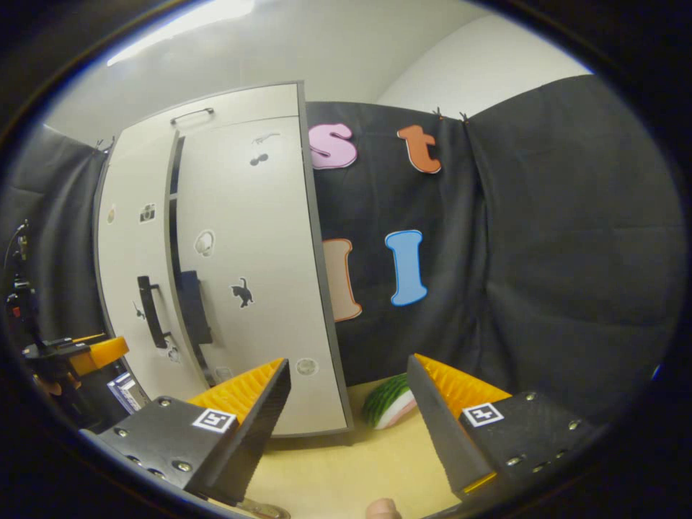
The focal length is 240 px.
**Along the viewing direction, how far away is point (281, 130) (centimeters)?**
41.0 cm

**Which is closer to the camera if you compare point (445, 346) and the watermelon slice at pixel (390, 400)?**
the watermelon slice at pixel (390, 400)

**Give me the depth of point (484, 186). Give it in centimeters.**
84.8 cm

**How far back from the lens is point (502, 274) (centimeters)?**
79.3 cm

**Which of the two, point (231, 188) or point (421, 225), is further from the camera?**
point (421, 225)

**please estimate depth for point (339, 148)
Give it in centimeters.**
80.9 cm

